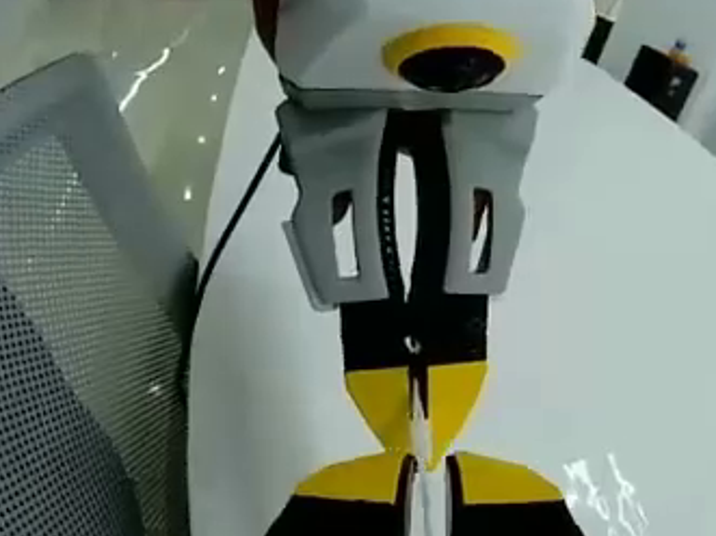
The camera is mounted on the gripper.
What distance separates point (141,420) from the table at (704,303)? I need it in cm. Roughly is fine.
roughly 54 cm
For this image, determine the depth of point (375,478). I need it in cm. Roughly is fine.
9 cm or so.
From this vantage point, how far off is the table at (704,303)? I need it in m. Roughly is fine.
Its depth is about 0.41 m.
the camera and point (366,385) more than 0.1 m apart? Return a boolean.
true
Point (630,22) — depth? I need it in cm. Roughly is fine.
It's 227 cm away.
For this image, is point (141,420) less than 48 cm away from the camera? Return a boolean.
true
